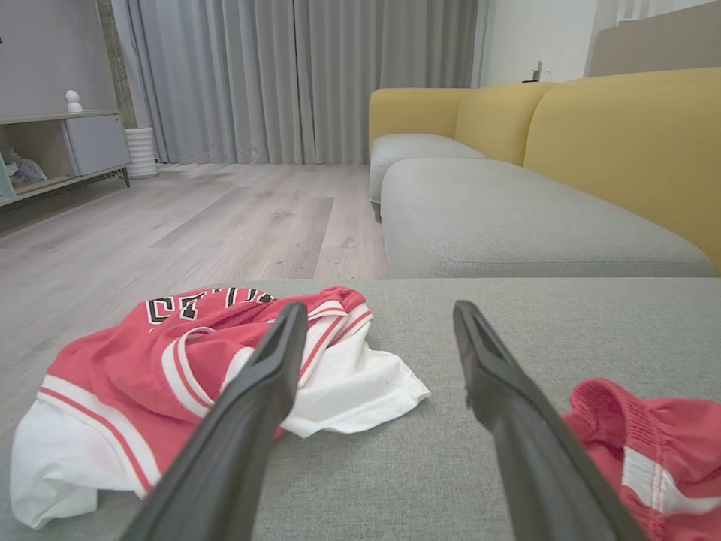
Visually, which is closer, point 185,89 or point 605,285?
point 605,285

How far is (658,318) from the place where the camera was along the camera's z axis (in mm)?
342

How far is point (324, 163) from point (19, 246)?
2.595 m

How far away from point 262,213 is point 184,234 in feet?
1.533

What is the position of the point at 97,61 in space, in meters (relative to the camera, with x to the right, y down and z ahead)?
(-1.969, -1.562, 2.811)

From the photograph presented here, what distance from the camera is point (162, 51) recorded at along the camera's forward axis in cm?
339.5

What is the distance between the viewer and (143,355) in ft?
0.825

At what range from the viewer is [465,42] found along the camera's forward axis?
3351mm

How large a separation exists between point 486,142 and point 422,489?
211.7 centimetres

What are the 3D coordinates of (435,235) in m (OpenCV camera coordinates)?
(0.149, -0.069, 0.717)

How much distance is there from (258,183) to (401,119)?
3.972 ft

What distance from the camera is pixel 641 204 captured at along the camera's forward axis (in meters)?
0.879

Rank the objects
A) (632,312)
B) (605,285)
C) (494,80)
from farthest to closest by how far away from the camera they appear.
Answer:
(494,80) → (605,285) → (632,312)

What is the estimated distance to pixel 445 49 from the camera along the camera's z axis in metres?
3.375

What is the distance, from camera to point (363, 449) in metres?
0.223

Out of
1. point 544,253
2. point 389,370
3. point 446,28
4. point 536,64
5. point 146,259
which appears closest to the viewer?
point 389,370

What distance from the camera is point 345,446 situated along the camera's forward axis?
22.5 centimetres

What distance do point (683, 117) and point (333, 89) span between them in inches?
126.89

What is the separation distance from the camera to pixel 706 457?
15.5 centimetres

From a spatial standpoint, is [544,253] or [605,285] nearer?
[605,285]

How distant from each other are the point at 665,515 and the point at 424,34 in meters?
3.927

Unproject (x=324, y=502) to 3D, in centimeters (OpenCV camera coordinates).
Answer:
(-2.0, 12.8, 19.5)

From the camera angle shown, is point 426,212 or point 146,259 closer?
point 426,212
